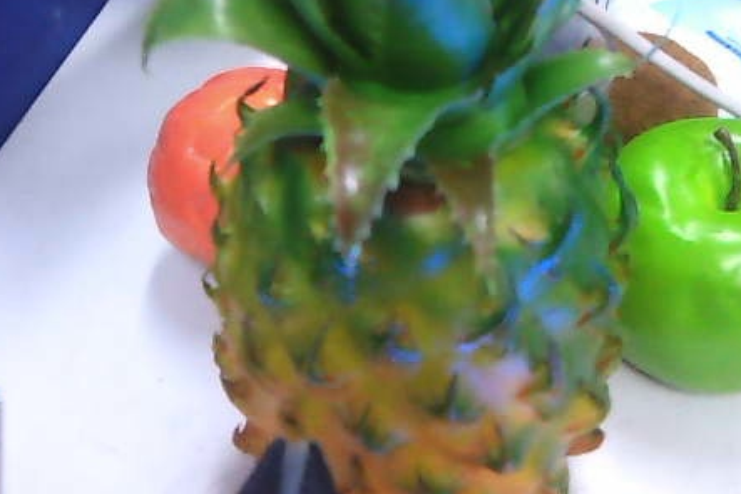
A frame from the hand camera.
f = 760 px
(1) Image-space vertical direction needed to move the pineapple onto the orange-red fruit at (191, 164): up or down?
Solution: up
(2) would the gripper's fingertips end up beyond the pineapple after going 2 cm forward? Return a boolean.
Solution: false
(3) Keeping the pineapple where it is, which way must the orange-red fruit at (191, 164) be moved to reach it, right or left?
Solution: right
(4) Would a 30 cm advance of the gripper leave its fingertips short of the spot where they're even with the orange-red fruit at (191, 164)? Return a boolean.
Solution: false
